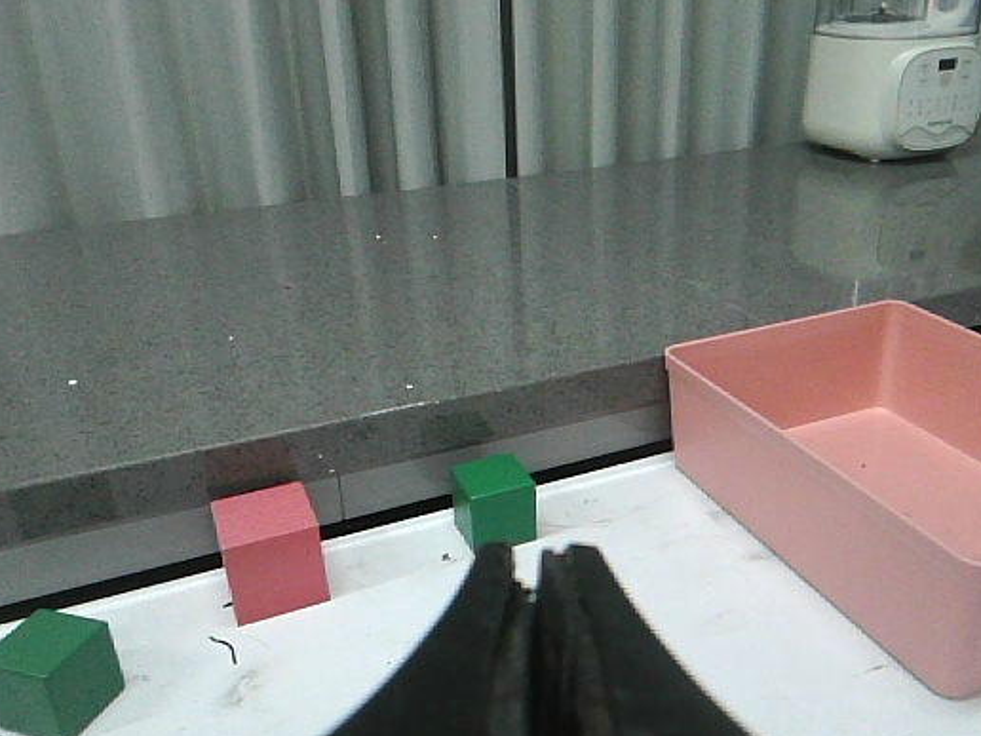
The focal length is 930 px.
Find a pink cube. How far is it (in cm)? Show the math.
Location: (267, 527)
Endpoints: (259, 492), (286, 610)
Size in the image = sqrt((286 - 259)^2 + (610 - 492)^2) = 121 px
Actual size: about 8.0 cm
Depth = focal length * actual size / size in the image = 930 * 8.0 / 121 = 61.5 cm
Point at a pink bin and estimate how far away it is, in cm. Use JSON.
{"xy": [955, 487], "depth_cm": 72.1}
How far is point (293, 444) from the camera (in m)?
0.638
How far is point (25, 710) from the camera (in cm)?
50.9
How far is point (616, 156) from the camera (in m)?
1.354
